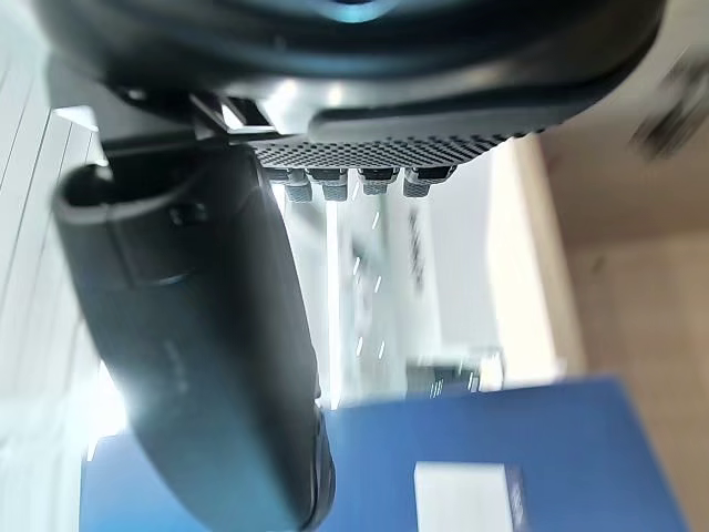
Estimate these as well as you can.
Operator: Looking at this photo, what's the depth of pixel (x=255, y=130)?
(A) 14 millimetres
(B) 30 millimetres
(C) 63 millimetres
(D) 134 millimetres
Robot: (C) 63 millimetres
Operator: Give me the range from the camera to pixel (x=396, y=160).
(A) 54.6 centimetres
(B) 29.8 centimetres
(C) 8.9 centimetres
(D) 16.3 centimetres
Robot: (C) 8.9 centimetres
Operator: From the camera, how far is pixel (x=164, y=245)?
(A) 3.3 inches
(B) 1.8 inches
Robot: (B) 1.8 inches
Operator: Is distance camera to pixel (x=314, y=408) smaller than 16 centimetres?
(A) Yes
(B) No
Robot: (A) Yes
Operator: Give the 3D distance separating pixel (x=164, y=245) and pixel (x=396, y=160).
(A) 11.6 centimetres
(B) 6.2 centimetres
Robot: (B) 6.2 centimetres
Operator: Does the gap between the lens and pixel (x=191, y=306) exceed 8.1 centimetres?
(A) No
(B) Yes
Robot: (A) No
